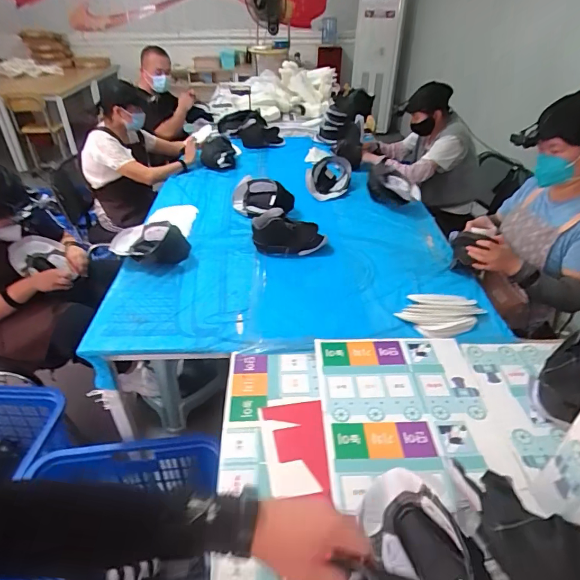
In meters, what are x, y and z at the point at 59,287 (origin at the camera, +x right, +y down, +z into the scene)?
(-0.806, -0.010, 1.454)

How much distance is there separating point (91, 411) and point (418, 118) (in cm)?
205.4

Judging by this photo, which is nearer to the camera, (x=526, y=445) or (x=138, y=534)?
(x=138, y=534)

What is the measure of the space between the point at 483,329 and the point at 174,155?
1806 mm

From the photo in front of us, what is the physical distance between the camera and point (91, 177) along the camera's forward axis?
220.8 cm

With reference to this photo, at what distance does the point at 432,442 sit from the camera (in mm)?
899

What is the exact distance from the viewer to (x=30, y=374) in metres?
1.58

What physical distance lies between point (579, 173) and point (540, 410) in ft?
2.70

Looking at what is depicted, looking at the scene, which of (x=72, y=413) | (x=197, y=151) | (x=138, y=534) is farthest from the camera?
(x=197, y=151)

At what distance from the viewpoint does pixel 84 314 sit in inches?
60.61

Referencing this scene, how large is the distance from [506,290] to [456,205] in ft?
3.19

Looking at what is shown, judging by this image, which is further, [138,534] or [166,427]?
[166,427]

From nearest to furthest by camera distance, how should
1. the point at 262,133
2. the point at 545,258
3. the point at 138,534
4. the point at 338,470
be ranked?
1. the point at 138,534
2. the point at 338,470
3. the point at 545,258
4. the point at 262,133

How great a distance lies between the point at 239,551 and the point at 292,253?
1160mm

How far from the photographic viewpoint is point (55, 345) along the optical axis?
1.55 m

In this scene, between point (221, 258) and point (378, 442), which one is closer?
point (378, 442)

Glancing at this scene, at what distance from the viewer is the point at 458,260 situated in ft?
4.68

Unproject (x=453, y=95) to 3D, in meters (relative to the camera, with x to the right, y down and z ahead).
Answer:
(0.857, -1.017, 2.179)

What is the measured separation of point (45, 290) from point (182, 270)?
0.49m

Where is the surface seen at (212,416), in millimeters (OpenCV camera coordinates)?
(-327, 535, 1757)

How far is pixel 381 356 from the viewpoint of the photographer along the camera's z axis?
3.643 ft

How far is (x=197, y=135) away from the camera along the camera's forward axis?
7.465ft

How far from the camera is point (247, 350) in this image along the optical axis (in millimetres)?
1135
